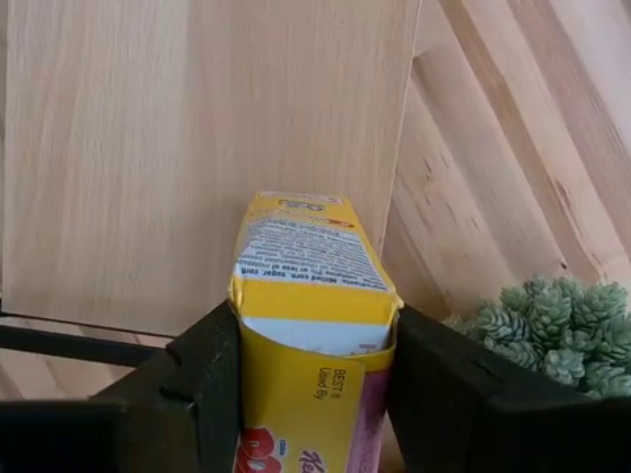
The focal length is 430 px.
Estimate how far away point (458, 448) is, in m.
0.065
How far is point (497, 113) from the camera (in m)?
0.338
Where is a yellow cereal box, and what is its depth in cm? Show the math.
Position in the image: (316, 301)
Edges: (241, 332), (393, 332)
Apparent size = 393 - 241 = 152 px
True size: about 3.1 cm
Depth = focal length * true size / apparent size = 430 * 3.1 / 152 = 8.8 cm
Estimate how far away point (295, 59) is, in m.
0.201
